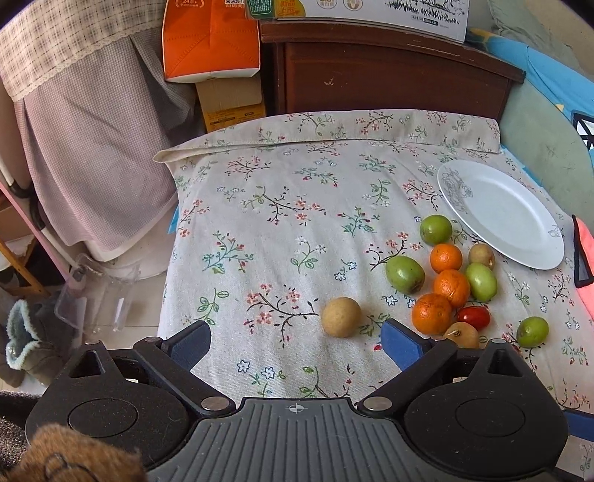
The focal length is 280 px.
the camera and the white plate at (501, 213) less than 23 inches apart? Yes
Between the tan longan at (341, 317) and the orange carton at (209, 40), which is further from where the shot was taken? The orange carton
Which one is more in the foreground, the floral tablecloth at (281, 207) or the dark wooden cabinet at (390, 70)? The floral tablecloth
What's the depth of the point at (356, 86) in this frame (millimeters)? Approx. 356 millimeters
